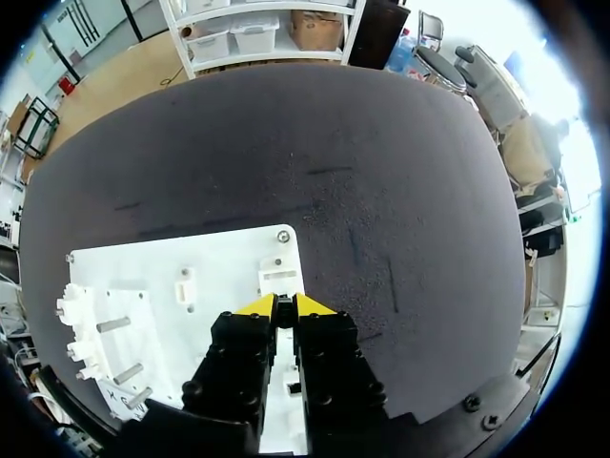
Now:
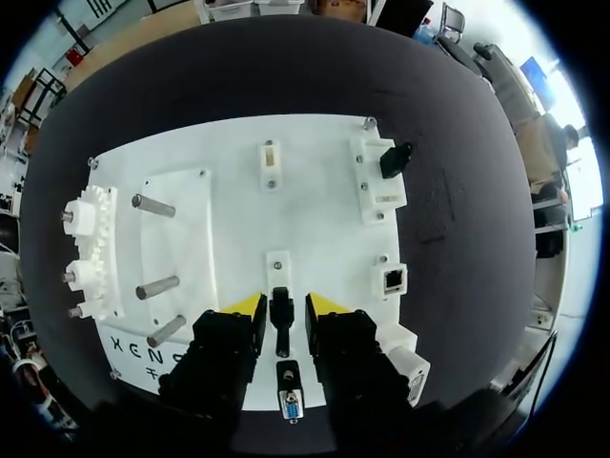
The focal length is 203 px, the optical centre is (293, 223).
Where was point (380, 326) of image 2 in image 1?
[303, 410]
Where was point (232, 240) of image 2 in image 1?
[172, 346]
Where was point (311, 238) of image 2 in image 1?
hidden
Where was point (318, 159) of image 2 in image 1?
[229, 284]
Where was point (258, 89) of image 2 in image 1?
[180, 196]
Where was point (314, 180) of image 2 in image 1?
[226, 305]
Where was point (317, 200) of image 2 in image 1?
hidden
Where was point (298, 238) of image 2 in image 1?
hidden
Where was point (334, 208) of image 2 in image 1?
hidden
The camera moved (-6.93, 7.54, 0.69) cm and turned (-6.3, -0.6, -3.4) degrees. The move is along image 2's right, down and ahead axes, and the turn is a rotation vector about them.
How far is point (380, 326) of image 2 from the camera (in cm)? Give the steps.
Match in image 1: (303, 410)
Lens distortion: too large to triangulate
Estimated depth ≈ 13.6 cm
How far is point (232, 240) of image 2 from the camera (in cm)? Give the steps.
Match in image 1: (172, 346)
Lens distortion: too large to triangulate
Estimated depth ≈ 13.4 cm
